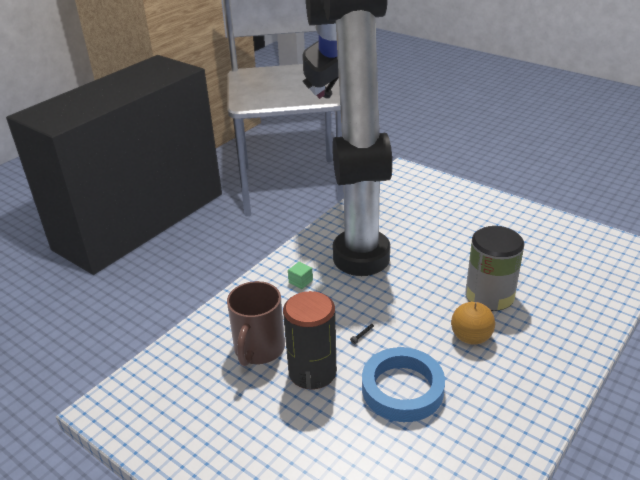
[INFO] the mug at pixel x=256, y=328 vs the spot at x=299, y=269 farther: The spot at x=299, y=269
[INFO] the block at pixel x=300, y=275 to the can at pixel x=494, y=267 dist: 29.3 cm
[INFO] distance from camera to the can at pixel x=494, y=267: 95.7 cm
